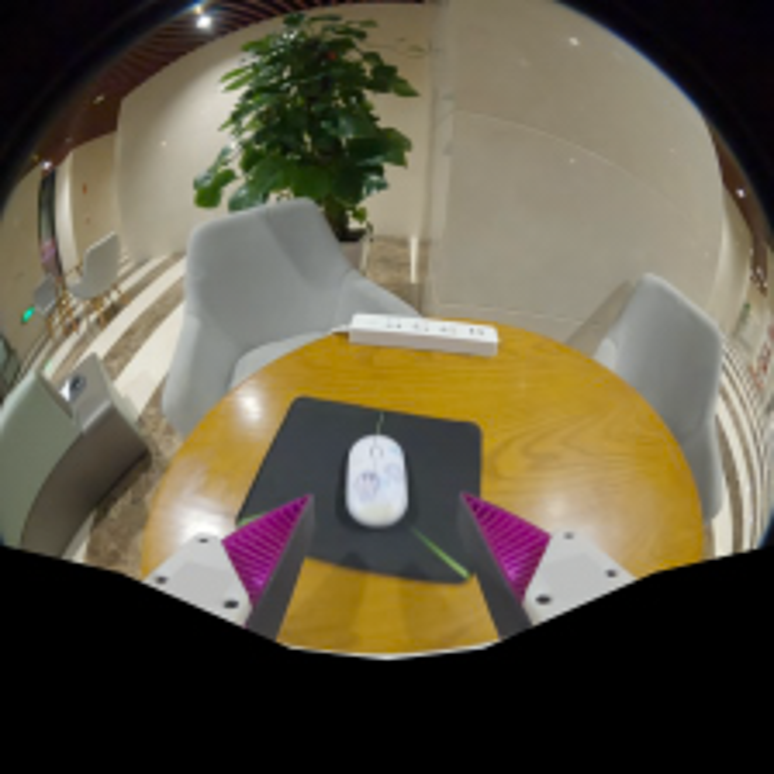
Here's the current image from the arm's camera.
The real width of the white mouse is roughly 58mm.
